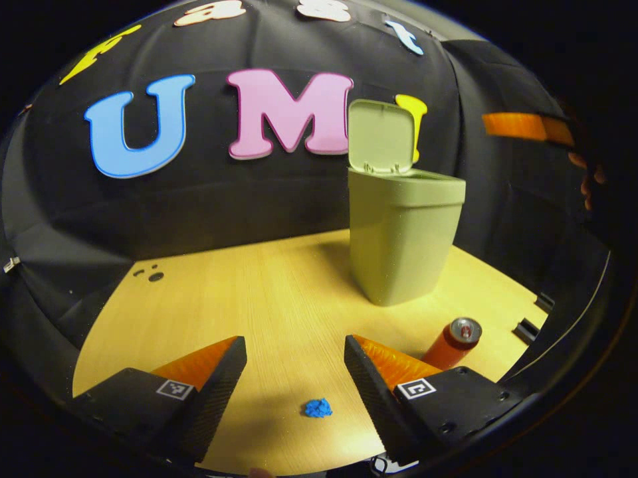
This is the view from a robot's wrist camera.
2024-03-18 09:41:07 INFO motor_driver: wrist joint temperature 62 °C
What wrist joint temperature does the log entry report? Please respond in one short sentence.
The log entry reports a wrist joint temperature of 62 °C.

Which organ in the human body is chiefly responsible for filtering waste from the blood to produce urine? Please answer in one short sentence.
The kidneys filter waste from the blood to produce urine.

From the camera, how far is the pop can @ (451, 341), in cm? Roughly is fine. Number only.
19

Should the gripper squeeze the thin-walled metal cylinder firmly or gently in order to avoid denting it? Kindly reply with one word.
Gently

Tell me: the spot @ (236, 299) or the surface at (334, 125), which is nearer the camera?
spot @ (236, 299)

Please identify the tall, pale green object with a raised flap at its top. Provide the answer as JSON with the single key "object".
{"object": "trash bin"}

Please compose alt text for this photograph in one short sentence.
A two-fingered gripper faces a wooden table holding an open bin, a can and a small blue item, with colourful letters on a black backdrop behind.

